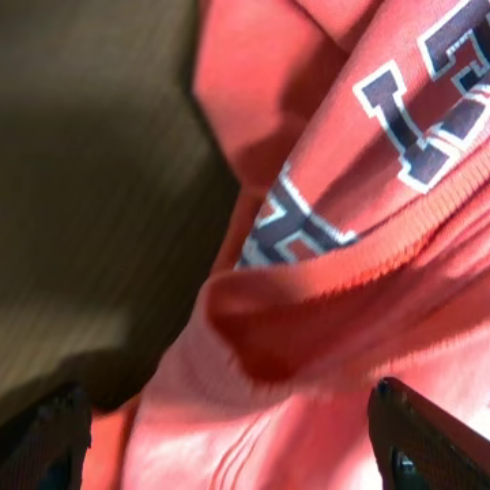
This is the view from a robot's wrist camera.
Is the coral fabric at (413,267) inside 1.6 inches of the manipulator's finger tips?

No

